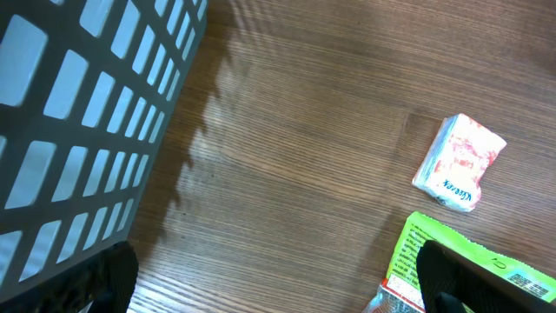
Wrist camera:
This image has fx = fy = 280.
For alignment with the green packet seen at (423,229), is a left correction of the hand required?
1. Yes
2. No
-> 2.
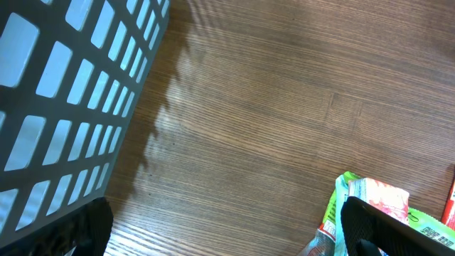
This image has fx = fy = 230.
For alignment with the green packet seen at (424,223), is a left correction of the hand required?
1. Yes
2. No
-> 2.
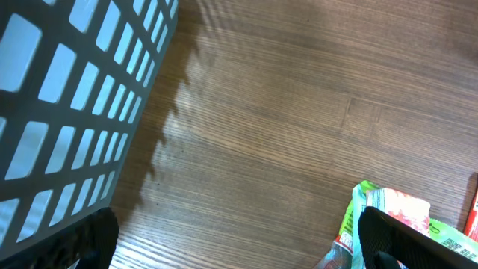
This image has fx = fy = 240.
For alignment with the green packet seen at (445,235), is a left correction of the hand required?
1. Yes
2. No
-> 2.
